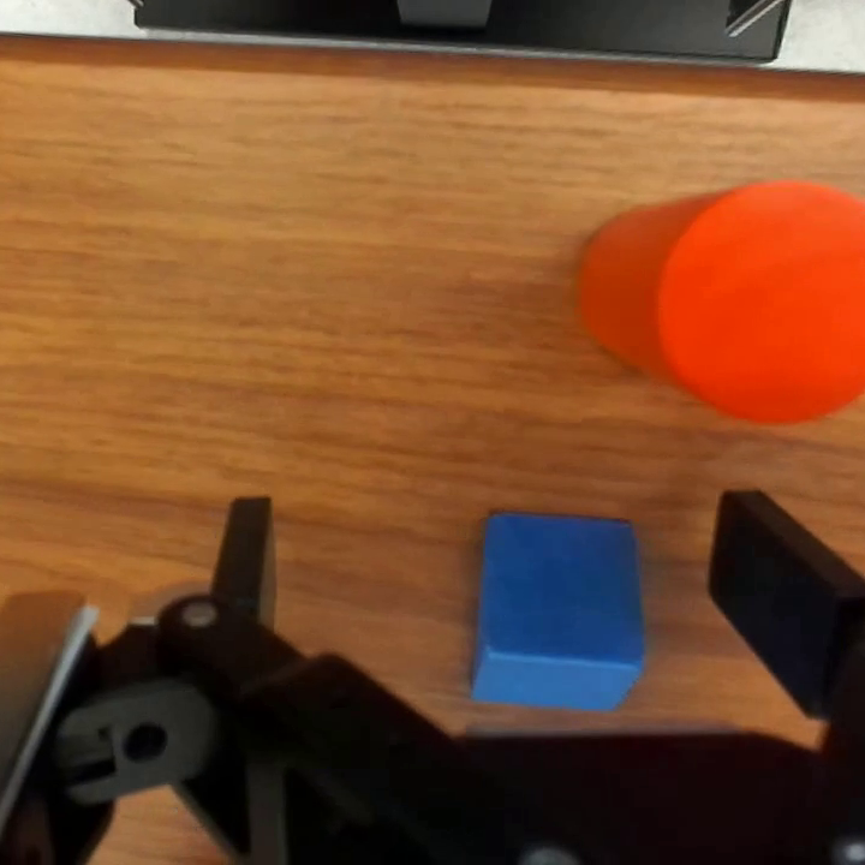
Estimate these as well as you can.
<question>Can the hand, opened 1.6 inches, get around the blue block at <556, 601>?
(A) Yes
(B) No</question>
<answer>(A) Yes</answer>
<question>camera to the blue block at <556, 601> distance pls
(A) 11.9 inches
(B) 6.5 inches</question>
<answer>(B) 6.5 inches</answer>
